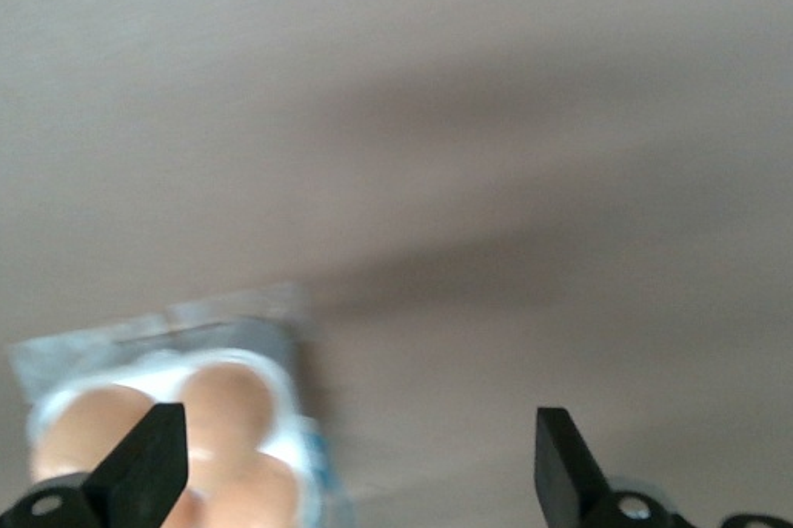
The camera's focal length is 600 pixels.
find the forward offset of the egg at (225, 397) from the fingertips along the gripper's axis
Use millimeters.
65 millimeters
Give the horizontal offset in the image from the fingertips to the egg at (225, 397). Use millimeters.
left by 58 millimeters
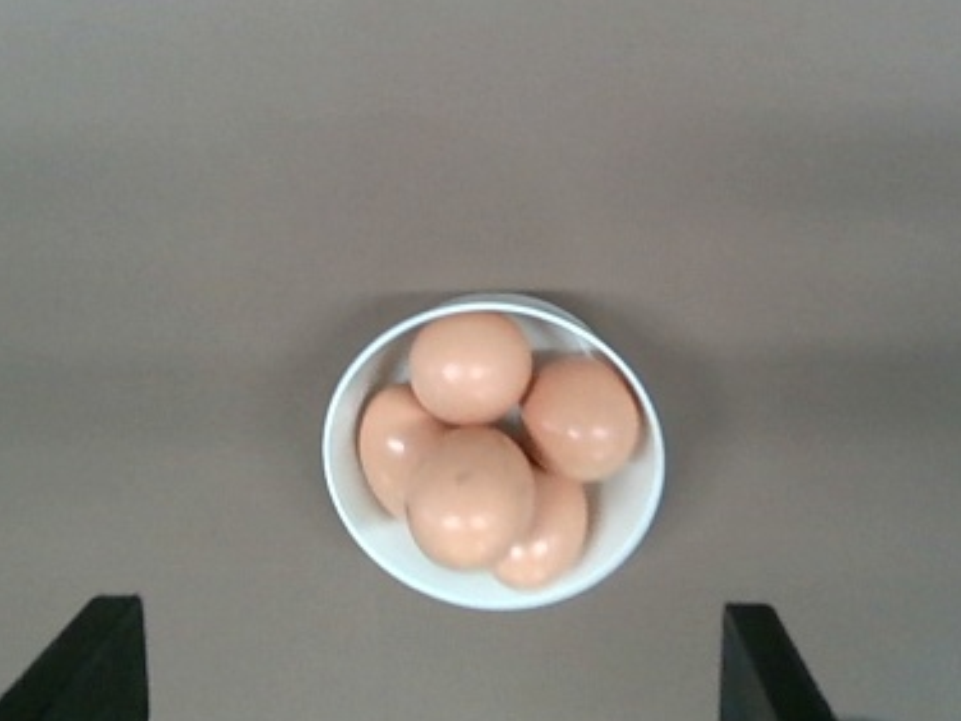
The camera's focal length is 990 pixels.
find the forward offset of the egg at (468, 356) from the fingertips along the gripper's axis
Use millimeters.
165 millimeters
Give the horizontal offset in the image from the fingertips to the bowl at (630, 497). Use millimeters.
right by 57 millimeters
